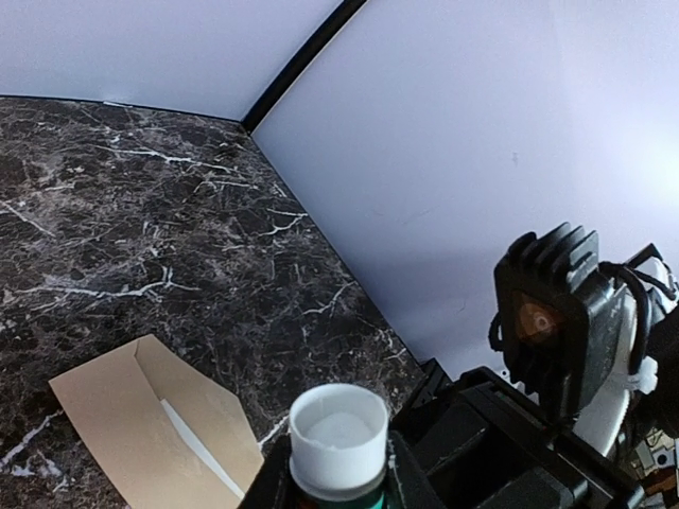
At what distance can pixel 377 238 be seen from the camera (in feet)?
2.566

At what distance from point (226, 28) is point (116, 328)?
0.578m

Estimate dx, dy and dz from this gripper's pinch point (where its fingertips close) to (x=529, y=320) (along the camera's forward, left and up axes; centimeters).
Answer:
(0.1, -5.5, 3.5)

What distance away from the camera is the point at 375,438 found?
66 millimetres

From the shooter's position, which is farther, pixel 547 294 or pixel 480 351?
pixel 480 351

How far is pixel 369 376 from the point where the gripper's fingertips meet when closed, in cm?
50.2

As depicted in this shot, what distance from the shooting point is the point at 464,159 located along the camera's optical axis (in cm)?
66.3

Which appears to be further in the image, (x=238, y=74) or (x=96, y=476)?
(x=238, y=74)

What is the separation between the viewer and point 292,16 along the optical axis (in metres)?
0.663

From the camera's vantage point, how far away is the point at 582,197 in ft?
1.826

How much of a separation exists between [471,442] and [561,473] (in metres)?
0.037

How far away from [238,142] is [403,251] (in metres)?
0.430

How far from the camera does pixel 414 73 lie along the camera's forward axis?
0.681 meters

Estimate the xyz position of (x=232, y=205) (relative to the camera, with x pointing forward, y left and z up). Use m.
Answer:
(0.604, 0.167, 0.087)

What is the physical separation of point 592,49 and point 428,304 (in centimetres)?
63.0

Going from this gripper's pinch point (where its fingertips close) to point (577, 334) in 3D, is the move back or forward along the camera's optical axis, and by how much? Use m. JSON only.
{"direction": "back", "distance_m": 0.018}

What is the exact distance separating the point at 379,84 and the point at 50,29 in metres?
0.640

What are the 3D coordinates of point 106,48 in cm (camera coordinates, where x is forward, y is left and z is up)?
(45.6, 37.2, 34.4)

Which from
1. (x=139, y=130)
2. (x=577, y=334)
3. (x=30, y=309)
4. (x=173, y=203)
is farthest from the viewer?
(x=139, y=130)

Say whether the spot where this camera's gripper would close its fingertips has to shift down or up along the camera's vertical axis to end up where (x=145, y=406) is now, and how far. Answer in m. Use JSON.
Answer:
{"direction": "down", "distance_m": 0.088}

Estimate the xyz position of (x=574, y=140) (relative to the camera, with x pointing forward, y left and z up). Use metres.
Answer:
(0.547, -0.451, 0.214)

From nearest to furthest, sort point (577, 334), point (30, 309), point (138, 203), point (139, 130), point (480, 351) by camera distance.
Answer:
1. point (577, 334)
2. point (30, 309)
3. point (138, 203)
4. point (139, 130)
5. point (480, 351)

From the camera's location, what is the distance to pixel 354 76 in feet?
2.455

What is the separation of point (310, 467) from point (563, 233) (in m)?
0.087

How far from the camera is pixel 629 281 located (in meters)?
0.071

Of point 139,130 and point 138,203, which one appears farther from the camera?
point 139,130

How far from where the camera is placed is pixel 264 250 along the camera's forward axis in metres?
0.589
